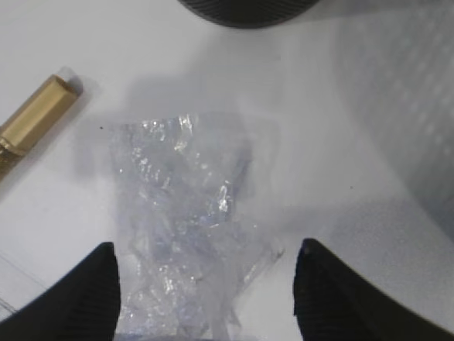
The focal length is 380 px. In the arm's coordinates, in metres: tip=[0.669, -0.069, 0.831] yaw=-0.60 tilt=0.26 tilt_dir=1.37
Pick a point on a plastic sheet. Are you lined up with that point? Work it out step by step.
Plastic sheet: pixel (192, 252)
Spot straight below the gripper: (211, 216)
Gap right in the image ≈ -0.008 m
Gap up in the image ≈ -0.015 m
Image right, in the arm's axes = (cos(yaw), sin(yaw)) = (cos(-0.60), sin(-0.60)) = (0.825, -0.565)
Image up, in the arm's axes = (-sin(yaw), cos(yaw)) = (0.565, 0.825)
Move = gap right × image right + gap up × image up = -0.008 × (0.825, -0.565) + (-0.015) × (0.565, 0.825) = (-0.015, -0.008) m
Goal = tip + move = (0.669, -0.069) + (-0.015, -0.008) = (0.654, -0.077) m
Length of the move = √((-0.015)² + (-0.008)²) = 0.017 m
Lined up (within 0.02 m)? 0.017 < 0.02, so yes
